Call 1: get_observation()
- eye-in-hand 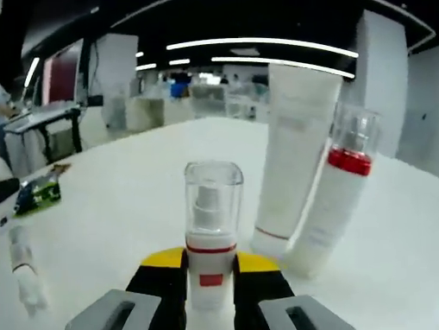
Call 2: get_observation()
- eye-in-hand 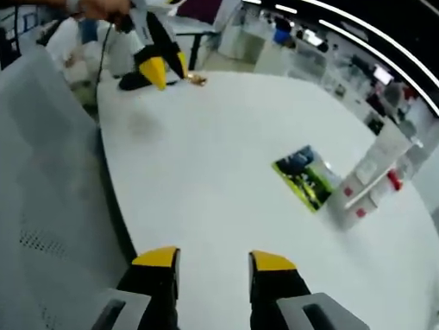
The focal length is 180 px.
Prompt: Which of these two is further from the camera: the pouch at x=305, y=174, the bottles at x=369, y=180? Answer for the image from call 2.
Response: pouch

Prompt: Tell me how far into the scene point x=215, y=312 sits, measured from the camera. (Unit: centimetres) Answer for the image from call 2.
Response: 14.5

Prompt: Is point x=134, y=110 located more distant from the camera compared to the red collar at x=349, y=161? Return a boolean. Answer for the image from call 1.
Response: true

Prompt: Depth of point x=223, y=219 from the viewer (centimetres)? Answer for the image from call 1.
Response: 8.9

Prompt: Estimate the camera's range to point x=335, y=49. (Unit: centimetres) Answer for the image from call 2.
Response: 344.1

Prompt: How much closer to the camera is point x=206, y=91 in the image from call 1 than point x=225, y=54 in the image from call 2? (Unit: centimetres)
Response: 132.0

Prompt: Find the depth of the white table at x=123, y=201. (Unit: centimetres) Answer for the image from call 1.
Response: 25.1

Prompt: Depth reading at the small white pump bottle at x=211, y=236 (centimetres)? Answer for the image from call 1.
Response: 8.9

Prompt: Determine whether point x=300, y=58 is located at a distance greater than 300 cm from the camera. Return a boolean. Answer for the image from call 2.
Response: false

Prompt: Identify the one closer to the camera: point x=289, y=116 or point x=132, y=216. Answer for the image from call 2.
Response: point x=132, y=216

